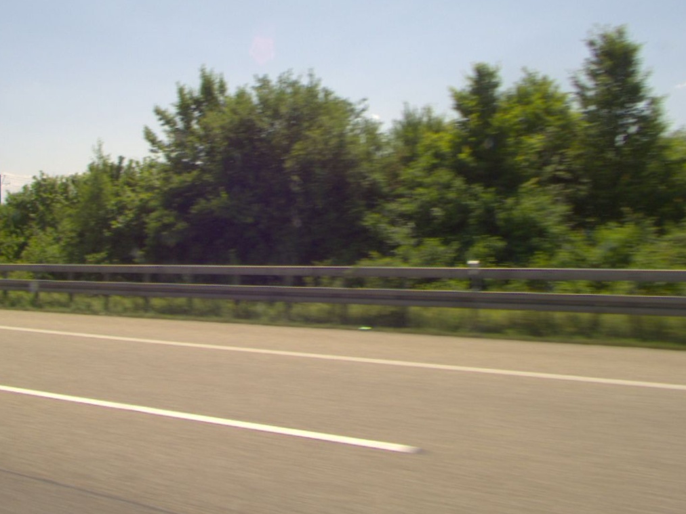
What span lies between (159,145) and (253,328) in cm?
1016

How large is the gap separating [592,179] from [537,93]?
17.6 ft

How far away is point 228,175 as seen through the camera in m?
19.1

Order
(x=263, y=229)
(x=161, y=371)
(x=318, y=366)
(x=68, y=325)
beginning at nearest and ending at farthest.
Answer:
(x=161, y=371) → (x=318, y=366) → (x=68, y=325) → (x=263, y=229)

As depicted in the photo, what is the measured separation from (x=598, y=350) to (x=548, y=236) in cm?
608

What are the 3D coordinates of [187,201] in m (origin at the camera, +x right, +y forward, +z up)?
(-4.59, 19.17, 1.58)

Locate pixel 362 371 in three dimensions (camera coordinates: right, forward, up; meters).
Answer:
(0.22, 8.85, -1.43)

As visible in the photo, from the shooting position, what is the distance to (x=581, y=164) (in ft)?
59.6

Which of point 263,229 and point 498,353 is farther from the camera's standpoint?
point 263,229

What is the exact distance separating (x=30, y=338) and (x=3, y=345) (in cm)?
86

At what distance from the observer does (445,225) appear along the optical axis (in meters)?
17.7

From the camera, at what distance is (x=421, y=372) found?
8.83 metres

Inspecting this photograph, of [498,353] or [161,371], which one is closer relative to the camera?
[161,371]

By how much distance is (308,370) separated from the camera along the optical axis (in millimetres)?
8690

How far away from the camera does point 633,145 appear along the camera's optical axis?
18.1 m

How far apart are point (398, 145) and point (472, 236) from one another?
4.66m

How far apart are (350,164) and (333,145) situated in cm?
68

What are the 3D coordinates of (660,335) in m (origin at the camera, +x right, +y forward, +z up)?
(5.12, 11.91, -1.23)

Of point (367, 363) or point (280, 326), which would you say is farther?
point (280, 326)

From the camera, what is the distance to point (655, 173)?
17.9 metres

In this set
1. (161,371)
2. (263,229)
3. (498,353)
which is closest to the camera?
(161,371)

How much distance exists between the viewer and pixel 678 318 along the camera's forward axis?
1169 cm

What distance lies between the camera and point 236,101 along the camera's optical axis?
1883 cm
